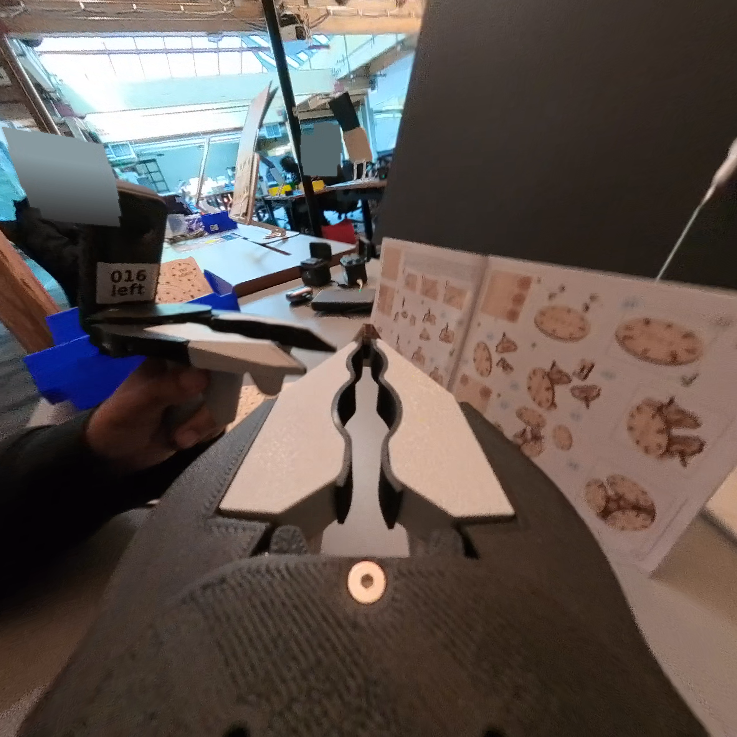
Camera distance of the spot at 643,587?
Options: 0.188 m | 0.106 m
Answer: 0.188 m
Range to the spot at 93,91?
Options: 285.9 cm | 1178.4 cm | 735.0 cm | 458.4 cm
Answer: 458.4 cm
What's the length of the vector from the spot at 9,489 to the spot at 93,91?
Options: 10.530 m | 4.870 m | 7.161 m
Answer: 7.161 m
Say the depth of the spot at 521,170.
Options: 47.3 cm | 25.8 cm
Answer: 25.8 cm
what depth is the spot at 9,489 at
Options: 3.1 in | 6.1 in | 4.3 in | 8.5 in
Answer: 8.5 in
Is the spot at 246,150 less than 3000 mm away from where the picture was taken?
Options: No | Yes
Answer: Yes
